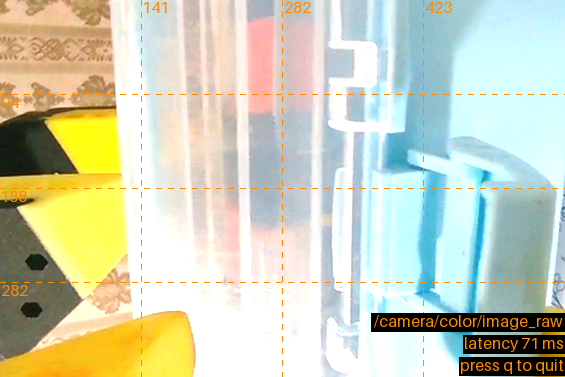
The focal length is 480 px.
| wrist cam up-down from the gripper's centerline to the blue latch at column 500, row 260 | up 25 mm |
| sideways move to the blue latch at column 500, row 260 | right 22 mm |
